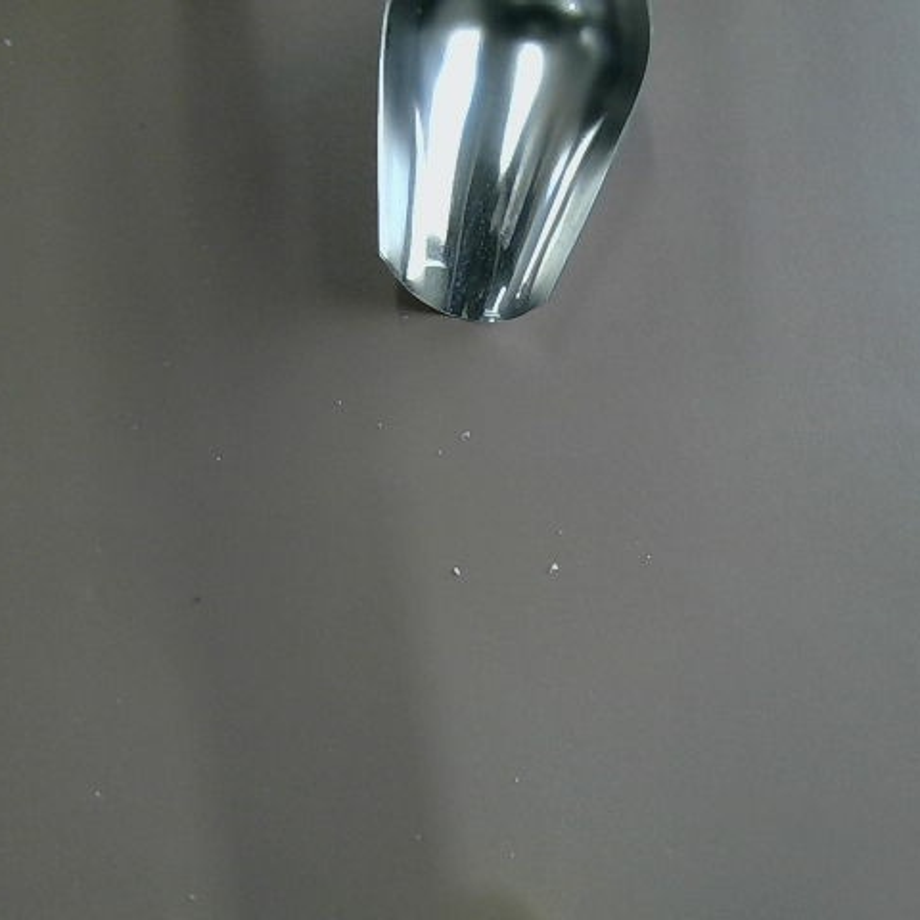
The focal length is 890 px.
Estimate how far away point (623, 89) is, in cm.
32.9
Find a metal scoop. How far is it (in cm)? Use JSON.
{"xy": [493, 133], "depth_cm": 33.4}
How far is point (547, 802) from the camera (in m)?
0.36
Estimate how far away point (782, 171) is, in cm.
35.5
